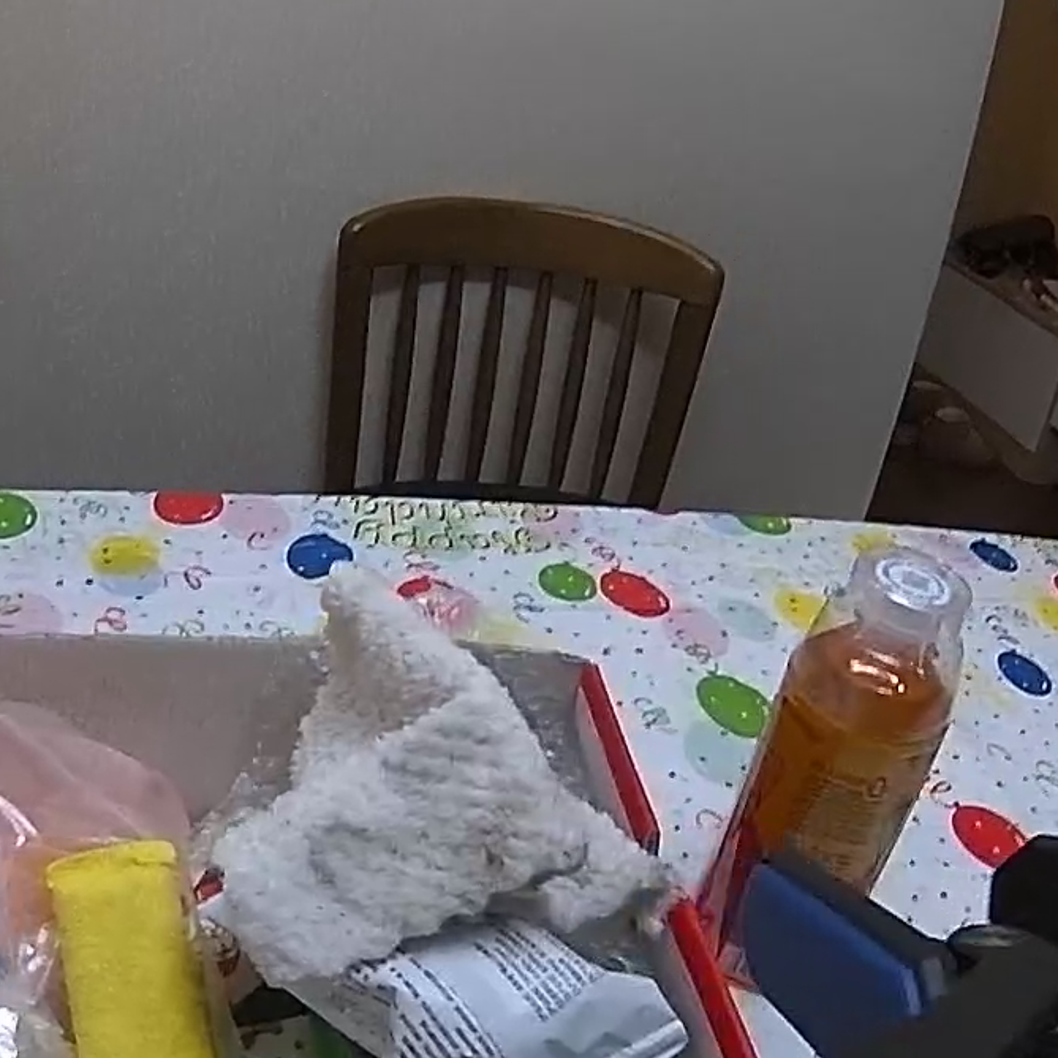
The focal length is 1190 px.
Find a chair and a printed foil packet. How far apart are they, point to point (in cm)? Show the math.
Chair: pixel (524, 351), depth ≈ 141.9 cm
Printed foil packet: pixel (516, 1023), depth ≈ 30.3 cm
Gap in the image plane ≈ 42.6 cm
Depth gap = 141.9 − 30.3 = 111.6 cm
Straight-line distance = √(gap in the image plane² + depth gap²) = √(42.6² + 111.6²) = 119.5 cm
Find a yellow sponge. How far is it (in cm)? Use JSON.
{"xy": [128, 992], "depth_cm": 34.0}
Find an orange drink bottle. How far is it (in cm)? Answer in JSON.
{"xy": [848, 747], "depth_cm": 38.5}
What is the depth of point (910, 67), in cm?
130.3
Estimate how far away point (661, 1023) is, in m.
0.316
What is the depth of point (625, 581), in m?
0.706
